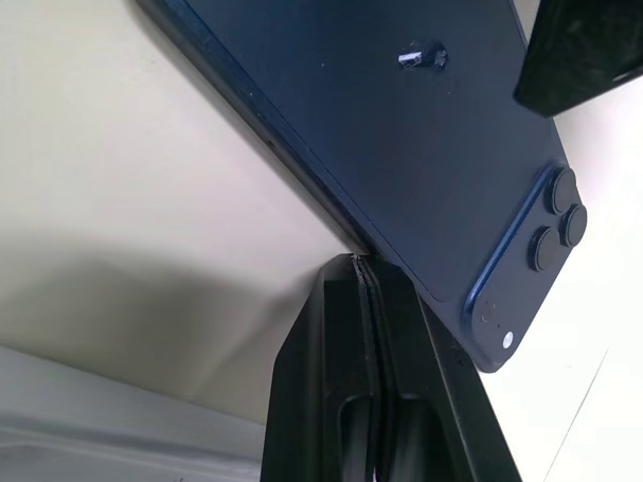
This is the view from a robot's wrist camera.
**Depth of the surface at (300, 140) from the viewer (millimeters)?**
That's 78 mm.

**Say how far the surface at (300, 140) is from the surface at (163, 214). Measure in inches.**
Around 1.2 in.

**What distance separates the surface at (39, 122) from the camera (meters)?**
Depth: 0.069 m.

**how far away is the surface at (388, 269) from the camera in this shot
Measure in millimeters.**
84 mm from the camera.

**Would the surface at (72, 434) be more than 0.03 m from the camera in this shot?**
Yes.

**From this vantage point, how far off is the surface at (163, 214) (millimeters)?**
It's 82 mm away.

